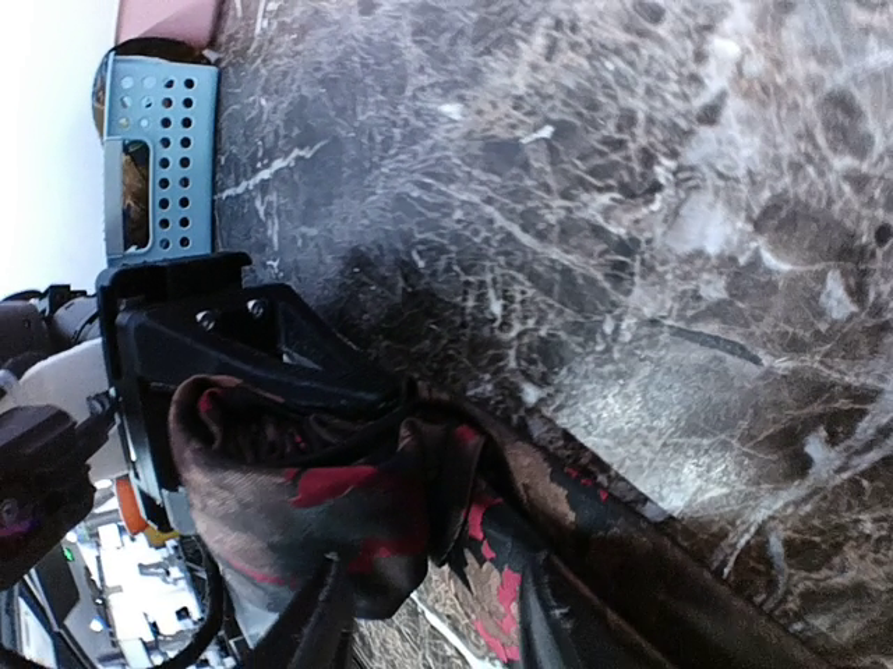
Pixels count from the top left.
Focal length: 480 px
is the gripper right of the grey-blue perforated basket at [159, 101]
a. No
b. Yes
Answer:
b.
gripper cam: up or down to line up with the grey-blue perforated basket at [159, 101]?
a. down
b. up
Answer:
b.
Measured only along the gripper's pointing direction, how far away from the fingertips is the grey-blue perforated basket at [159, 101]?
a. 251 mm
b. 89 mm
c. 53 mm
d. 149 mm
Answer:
a.
